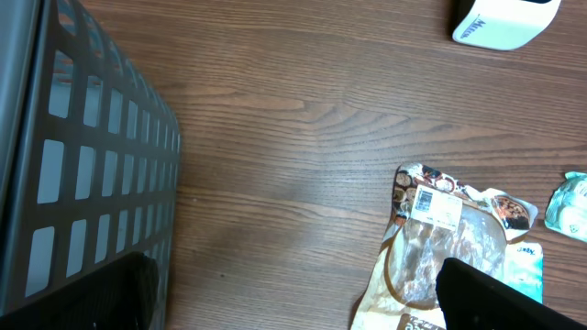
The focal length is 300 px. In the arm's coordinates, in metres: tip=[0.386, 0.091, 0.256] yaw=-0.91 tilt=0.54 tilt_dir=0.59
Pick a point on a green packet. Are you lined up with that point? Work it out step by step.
Green packet: pixel (565, 220)
Spot straight below the gripper: (284, 212)
Offset right in the picture ≈ 0.326 m
Offset up in the picture ≈ -0.005 m
Picture right, in the arm's axes = (cos(yaw), sin(yaw)) = (cos(-0.91), sin(-0.91)) = (0.614, -0.790)
Picture up, in the arm's axes = (-sin(yaw), cos(yaw)) = (0.790, 0.614)
Move = offset right · picture right + offset up · picture up = 0.326 · (0.614, -0.790) + (-0.005) · (0.790, 0.614) = (0.196, -0.261) m
Goal = tip + move = (0.386, 0.091) + (0.196, -0.261) = (0.582, -0.170) m
Length of the move = √(0.196² + (-0.261)²) = 0.326 m
Lined up (within 0.02 m)? 0.326 ≥ 0.02, so no
